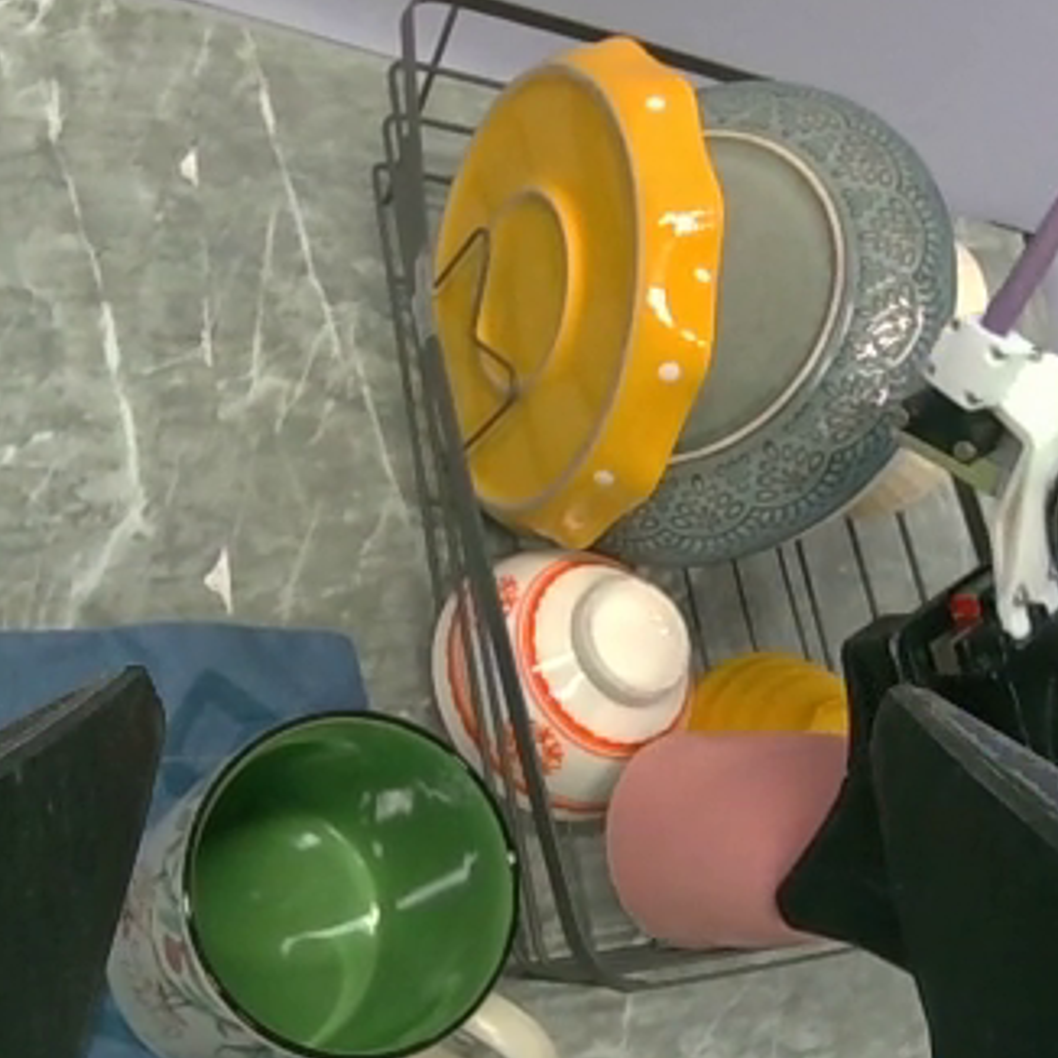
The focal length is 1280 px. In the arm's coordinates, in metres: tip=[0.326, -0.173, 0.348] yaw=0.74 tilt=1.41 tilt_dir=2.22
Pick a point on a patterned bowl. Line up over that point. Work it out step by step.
Patterned bowl: pixel (838, 258)
Spot straight below the gripper: (7, 1040)
Error right in the image ≈ 0.212 m
Error up in the image ≈ 0.281 m
Image right, in the arm's axes = (cos(yaw), sin(yaw)) = (cos(0.74), sin(0.74)) = (0.738, 0.674)
Image up, in the arm's axes = (-sin(yaw), cos(yaw)) = (-0.674, 0.738)
Move = error right × image right + error up × image up = 0.212 × (0.738, 0.674) + 0.281 × (-0.674, 0.738) = (-0.033, 0.350) m
Target = tip + move = (0.326, -0.173) + (-0.033, 0.350) = (0.293, 0.177) m
Length of the move = √((-0.033)² + 0.350²) = 0.352 m
Lined up to begin with (within 0.02 m)? 0.352 ≥ 0.02, so no
